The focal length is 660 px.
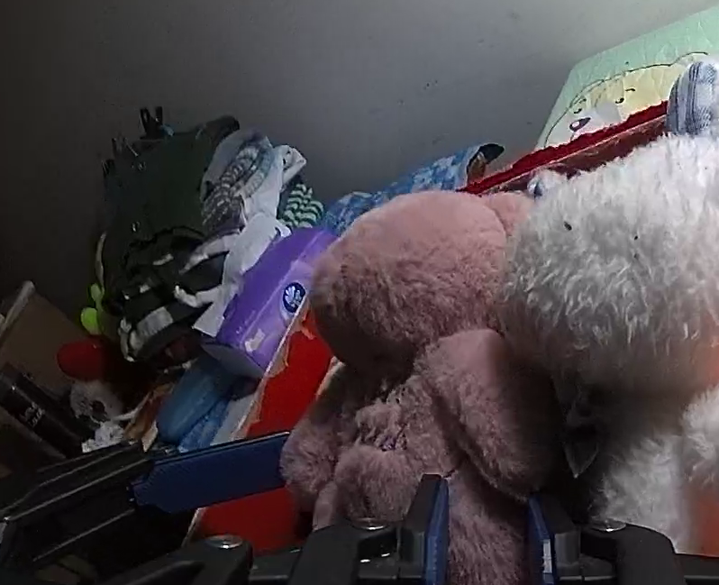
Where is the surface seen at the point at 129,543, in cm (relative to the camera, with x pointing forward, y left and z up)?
(20.4, 7.9, -8.0)

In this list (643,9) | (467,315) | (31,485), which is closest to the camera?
(467,315)

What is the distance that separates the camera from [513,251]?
14.5 cm

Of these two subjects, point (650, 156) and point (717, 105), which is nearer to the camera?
point (650, 156)

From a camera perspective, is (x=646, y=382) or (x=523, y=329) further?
(x=523, y=329)

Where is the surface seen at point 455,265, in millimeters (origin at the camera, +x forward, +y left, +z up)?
(170, -24, 7)

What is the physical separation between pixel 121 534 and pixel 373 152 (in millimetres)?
711

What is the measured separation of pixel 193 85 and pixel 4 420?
0.65 meters

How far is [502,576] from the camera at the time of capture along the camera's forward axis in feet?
0.42

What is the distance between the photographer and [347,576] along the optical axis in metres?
0.08

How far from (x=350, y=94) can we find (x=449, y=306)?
0.68 m

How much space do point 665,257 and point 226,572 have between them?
3.61 inches

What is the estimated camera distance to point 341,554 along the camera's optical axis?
8.8 cm

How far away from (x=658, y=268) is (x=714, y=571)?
0.06 meters

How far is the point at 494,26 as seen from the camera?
649 mm

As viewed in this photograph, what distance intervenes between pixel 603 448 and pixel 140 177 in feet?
2.53

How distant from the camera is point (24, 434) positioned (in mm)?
1058

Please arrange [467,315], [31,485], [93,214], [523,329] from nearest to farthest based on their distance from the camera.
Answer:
1. [523,329]
2. [467,315]
3. [31,485]
4. [93,214]

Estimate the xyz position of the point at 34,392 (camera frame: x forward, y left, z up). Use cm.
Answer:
(88.5, 47.5, -13.4)

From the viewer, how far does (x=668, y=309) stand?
0.11m

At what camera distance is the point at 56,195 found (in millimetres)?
1300

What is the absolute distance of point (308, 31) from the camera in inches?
29.80

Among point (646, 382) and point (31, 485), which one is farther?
point (31, 485)
